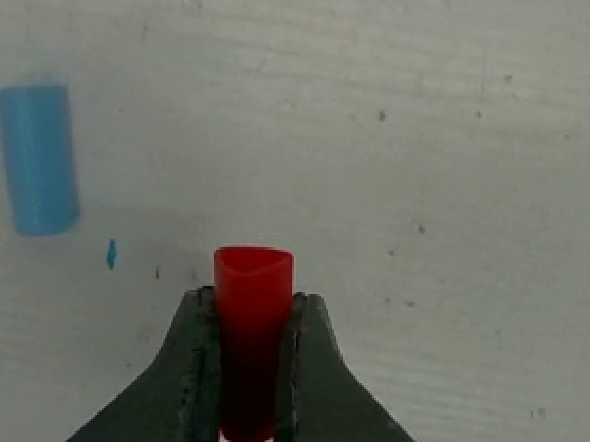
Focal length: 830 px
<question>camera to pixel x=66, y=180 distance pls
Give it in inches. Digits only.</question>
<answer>6.9</answer>
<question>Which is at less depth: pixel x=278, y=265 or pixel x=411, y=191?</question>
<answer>pixel x=278, y=265</answer>
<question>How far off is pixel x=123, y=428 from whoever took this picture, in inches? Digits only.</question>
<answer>3.5</answer>
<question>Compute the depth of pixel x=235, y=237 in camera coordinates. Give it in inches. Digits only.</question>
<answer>7.2</answer>
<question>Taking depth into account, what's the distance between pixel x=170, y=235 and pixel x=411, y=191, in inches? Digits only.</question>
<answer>2.2</answer>
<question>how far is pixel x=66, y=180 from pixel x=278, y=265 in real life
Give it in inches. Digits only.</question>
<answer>2.6</answer>
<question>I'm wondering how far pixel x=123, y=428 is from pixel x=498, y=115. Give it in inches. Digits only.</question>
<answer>5.0</answer>
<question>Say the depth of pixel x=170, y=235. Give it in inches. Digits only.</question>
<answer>7.2</answer>
